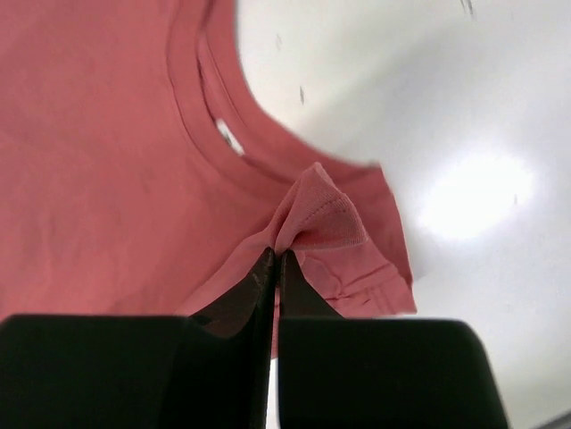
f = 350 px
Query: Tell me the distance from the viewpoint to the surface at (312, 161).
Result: Maybe 238 mm.
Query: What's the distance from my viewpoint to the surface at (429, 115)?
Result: Close to 238 mm.
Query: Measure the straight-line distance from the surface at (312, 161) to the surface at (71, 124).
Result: Around 163 mm.
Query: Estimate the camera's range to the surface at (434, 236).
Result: I'd say 259 mm.
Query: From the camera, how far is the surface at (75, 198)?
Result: 237 mm from the camera.
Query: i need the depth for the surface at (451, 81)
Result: Estimated at 233 mm.
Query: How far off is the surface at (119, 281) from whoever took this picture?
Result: About 253 mm from the camera.
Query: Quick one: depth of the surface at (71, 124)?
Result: Approximately 231 mm.
